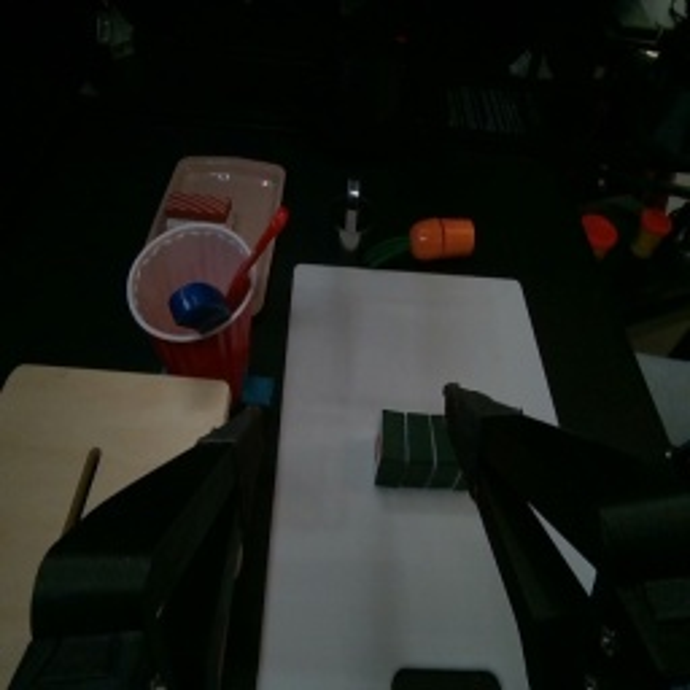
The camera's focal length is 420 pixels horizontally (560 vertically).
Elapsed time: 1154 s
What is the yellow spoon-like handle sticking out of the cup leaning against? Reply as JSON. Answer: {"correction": "The handle is red, not yellow", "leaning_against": "the rim of the cup"}
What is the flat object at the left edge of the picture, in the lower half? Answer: It is a light wooden board.
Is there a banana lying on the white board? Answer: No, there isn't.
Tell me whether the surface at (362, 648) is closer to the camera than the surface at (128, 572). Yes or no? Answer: no
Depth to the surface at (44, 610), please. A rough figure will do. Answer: 7 cm
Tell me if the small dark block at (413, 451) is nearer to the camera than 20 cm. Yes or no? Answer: no
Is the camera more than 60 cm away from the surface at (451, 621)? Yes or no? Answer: no
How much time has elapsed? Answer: The elapsed time is 1154 s.
